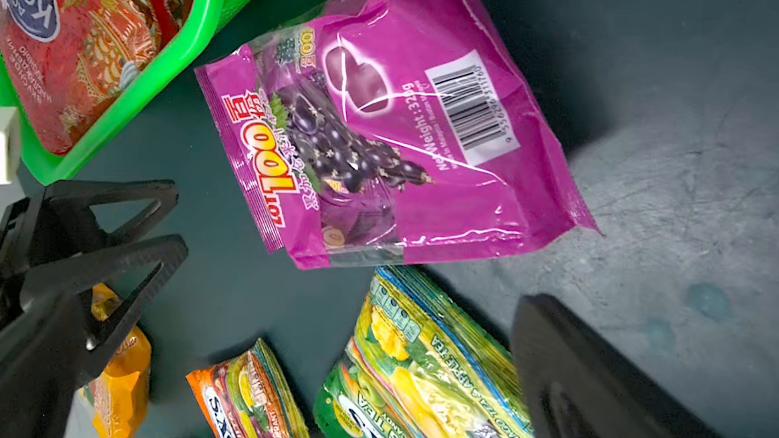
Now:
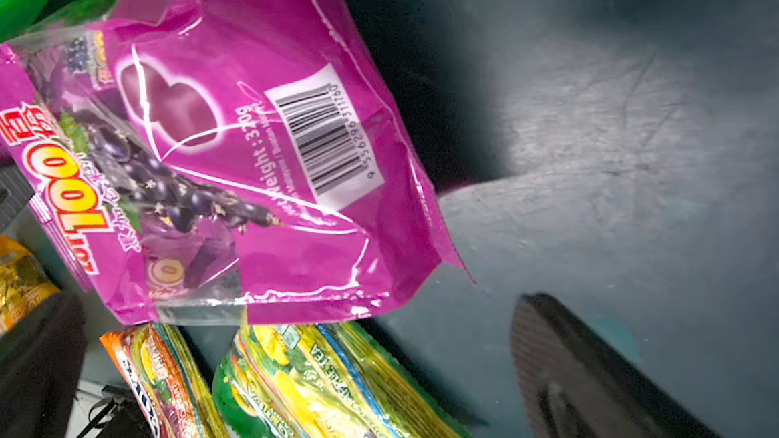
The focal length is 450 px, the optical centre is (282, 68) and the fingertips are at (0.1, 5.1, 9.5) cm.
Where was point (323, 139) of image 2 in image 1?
[470, 111]
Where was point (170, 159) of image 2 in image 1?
[352, 122]
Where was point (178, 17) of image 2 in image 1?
[372, 11]
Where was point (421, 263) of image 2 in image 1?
[552, 218]
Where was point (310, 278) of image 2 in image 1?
[458, 224]
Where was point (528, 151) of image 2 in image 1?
[629, 139]
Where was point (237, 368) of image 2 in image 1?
[348, 379]
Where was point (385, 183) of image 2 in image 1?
[521, 147]
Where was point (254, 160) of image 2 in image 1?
[415, 123]
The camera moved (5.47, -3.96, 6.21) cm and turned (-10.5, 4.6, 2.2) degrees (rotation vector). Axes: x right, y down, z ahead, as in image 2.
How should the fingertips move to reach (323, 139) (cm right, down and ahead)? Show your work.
In image 1: (470, 111)
Lens distortion: small
Without the rotation = (470, 111) rotated by (10.5, -4.6, -2.2) degrees = (429, 22)
Parallax in y = 22 - 139 = -117 px
Pixels from centre = 22 - 68 = -46 px
Depth = (focal length * move down - pixels from centre * move ahead) / parallax = (450 * (-3.96) - (-46) * 6.21) / (-117) = (-1782 - (-285.66)) / (-117) = -1496.34 / (-117) = 12.8 cm
Right of the camera = (x - centre x) * depth / focal length = (323 - 282) * 12.8 / 450 = 1.2 cm
Down from the camera = (y - centre y) * depth / focal length = (139 - 68) * 12.8 / 450 = 2.0 cm
Offset = (right, down, depth) - fingertips = (1.2, 2.0, 12.8) - (0.1, 5.1, 9.5) = (1.1, -3.1, 3.3) cm
Is that point where the fingertips would close? no
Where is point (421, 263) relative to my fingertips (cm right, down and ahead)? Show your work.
In image 1: (552, 218)
Lens distortion: small
Without the rotation = (552, 218) rotated by (10.5, -4.6, -2.2) degrees = (499, 118)
Parallax in y = 118 - 263 = -145 px
Pixels from centre = 118 - 68 = 50 px
Depth = (focal length * move down - pixels from centre * move ahead) / parallax = (450 * (-3.96) - 50 * 6.21) / (-145) = (-1782 - 310.5) / (-145) = -2092.5 / (-145) = 14.4 cm
Right of the camera: about 4.4 cm
Down from the camera: about 5.8 cm
Offset = (right, down, depth) - fingertips = (4.4, 5.8, 14.4) - (0.1, 5.1, 9.5) = (4.3, 0.7, 4.9) cm
Is that point where the fingertips would close? no
